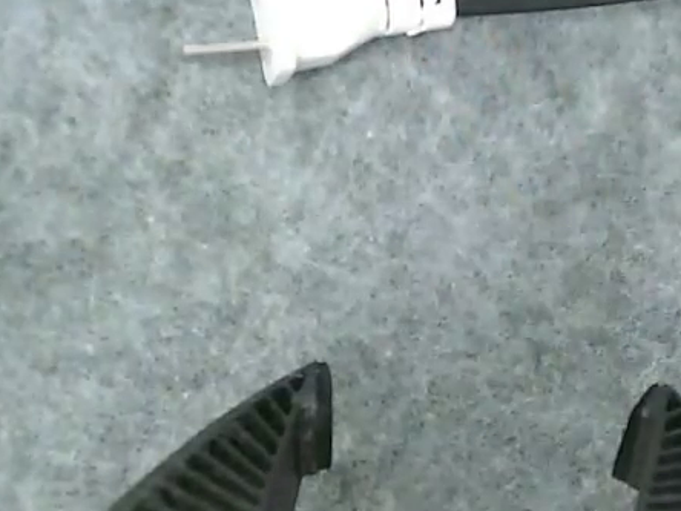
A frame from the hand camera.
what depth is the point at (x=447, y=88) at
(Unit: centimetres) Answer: 13.9 cm.
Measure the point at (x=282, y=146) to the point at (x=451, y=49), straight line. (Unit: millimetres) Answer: 40 mm.
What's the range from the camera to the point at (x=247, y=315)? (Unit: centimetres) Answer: 13.1 cm.
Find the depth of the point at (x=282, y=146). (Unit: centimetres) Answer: 13.3 cm.
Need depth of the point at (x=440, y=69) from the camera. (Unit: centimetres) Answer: 13.9 cm.
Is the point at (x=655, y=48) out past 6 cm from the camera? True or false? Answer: True.
